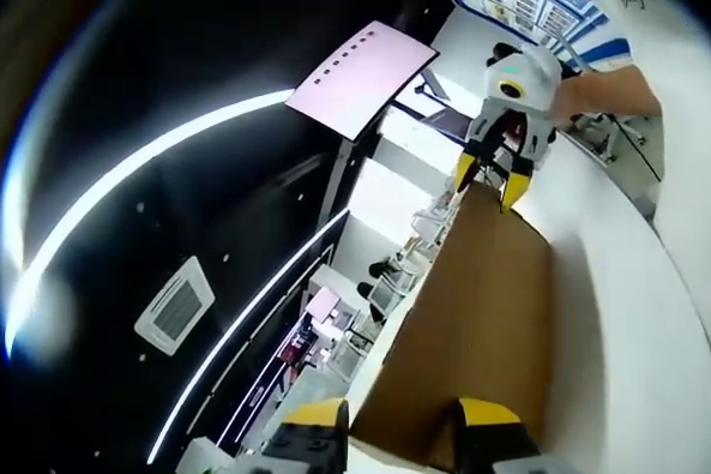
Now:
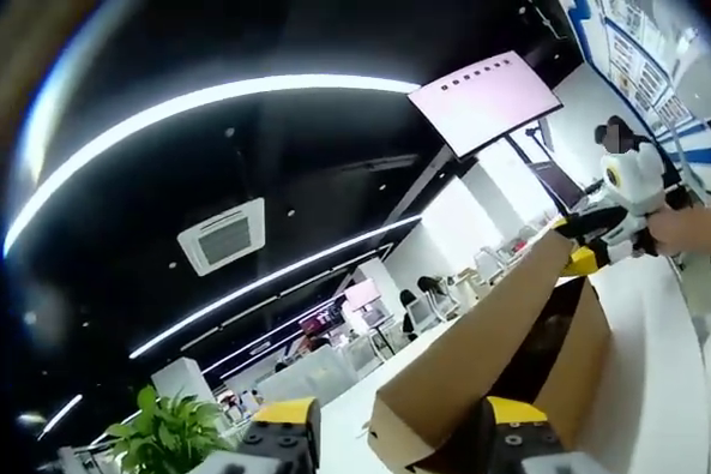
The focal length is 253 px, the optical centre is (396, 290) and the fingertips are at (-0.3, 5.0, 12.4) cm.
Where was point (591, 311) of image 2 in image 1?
[525, 237]
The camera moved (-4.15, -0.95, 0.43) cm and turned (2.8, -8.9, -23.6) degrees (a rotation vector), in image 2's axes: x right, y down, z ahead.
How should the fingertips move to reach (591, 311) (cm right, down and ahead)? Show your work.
Same point in image 1: (525, 237)
Lens distortion: too large to triangulate
Estimated depth ≈ 23.3 cm
Right of the camera ≈ 23.2 cm
Down from the camera ≈ 2.5 cm
Offset = (right, down, depth) - fingertips = (23.2, 2.5, 23.3) - (-0.3, 5.0, 12.4) = (23.5, -2.5, 10.9) cm
If I closed now, would that point be between the fingertips? no
